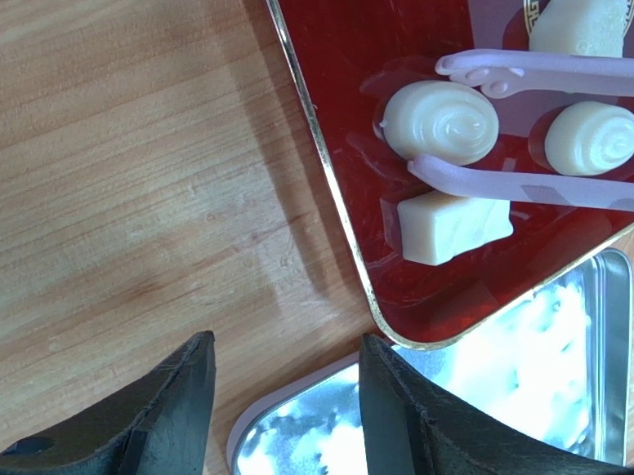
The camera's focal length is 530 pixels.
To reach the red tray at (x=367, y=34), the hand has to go right.
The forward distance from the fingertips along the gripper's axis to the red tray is 74mm.
